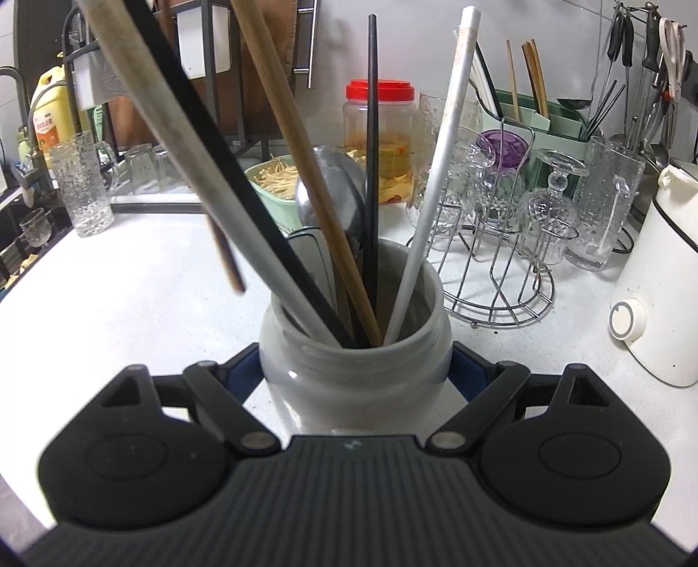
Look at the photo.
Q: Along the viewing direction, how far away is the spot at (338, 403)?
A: around 9.0 centimetres
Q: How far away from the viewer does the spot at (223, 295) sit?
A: around 29.8 centimetres
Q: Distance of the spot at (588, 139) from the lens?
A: around 33.7 centimetres
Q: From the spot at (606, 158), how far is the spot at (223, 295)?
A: around 43.3 centimetres
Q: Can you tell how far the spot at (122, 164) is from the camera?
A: around 43.8 centimetres
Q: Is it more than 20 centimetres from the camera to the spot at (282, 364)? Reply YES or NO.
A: NO
